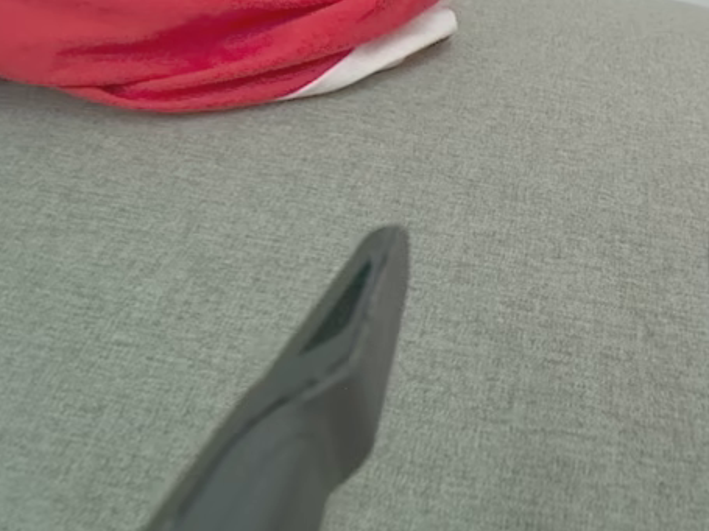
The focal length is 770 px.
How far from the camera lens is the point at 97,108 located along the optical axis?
257 mm

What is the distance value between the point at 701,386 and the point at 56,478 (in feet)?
0.473

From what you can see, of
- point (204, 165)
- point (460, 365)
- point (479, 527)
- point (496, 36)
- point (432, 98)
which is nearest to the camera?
point (479, 527)

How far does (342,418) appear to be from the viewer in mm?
87

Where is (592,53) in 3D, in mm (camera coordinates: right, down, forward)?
(97, -88, 302)

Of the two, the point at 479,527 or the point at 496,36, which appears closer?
the point at 479,527

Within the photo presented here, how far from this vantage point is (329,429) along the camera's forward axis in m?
0.085

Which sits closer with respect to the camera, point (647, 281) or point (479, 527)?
point (479, 527)

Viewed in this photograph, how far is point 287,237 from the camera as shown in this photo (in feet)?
0.712

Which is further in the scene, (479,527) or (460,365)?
(460,365)

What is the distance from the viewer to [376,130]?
25.1cm

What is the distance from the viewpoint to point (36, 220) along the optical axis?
223mm

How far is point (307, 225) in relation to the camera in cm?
22.0

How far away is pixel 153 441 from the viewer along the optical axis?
180 mm

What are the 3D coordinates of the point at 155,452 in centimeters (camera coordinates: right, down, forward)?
(-4.0, 3.8, 17.9)

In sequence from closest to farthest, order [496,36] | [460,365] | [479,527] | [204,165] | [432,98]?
[479,527] < [460,365] < [204,165] < [432,98] < [496,36]

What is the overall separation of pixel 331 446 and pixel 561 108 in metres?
0.208

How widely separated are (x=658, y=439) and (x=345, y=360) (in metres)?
0.116

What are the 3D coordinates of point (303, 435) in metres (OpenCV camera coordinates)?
(-0.005, 0.017, 0.081)

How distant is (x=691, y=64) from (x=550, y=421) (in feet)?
0.653

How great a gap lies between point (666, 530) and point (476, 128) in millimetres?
141

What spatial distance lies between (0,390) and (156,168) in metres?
0.074

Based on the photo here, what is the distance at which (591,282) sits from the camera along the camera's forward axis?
8.04 inches
